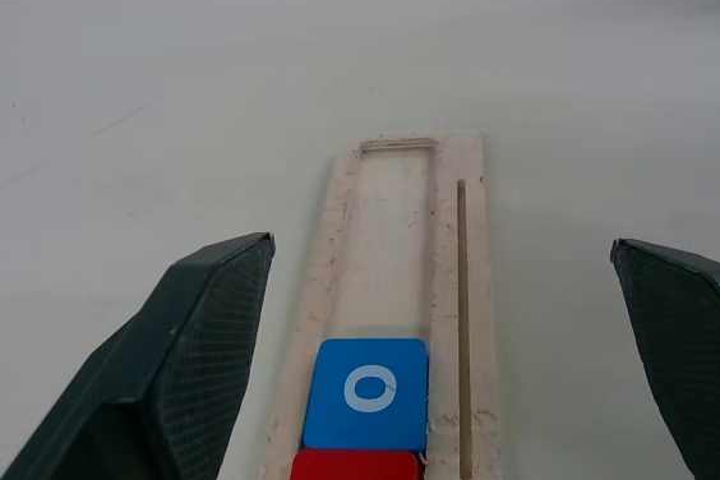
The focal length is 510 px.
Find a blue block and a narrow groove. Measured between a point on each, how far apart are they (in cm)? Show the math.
Blue block: at (370, 382), depth: about 13.7 cm
Narrow groove: at (466, 442), depth: about 12.8 cm
Gap in the image plane: about 2.8 cm
Depth gap = 13.7 - 12.8 = 0.9 cm
Straight-line distance = sqrt(gap in the image plane^2 + depth gap^2) = sqrt(2.8^2 + 0.9^2) = 2.9 cm
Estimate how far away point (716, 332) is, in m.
0.070
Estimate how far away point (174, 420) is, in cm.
6.2
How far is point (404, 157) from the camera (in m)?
0.223
